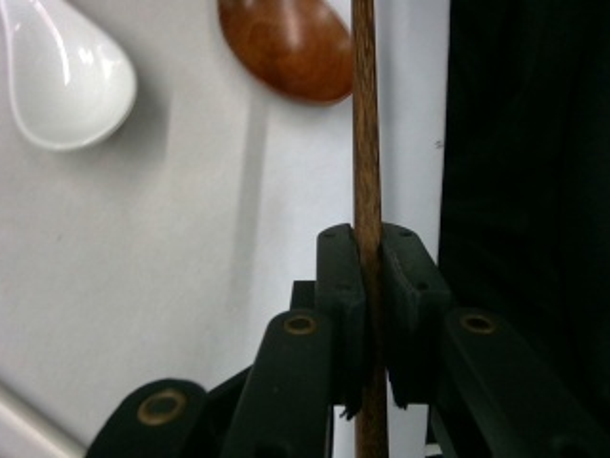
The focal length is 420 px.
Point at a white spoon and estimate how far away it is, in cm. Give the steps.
Location: (73, 77)
Opposite edges: (9, 78), (130, 63)
Size in the image = √((130 − 9)² + (78 − 63)²) = 122 px
Real size ≈ 4.3 cm
Distance = focal length × real size ÷ size in the image = 420 × 4.3 ÷ 122 = 14.8 cm
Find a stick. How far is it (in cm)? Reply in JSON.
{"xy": [370, 420], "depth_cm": 8.4}
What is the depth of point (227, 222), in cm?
15.8
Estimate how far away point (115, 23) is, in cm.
16.1
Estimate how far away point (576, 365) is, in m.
0.201
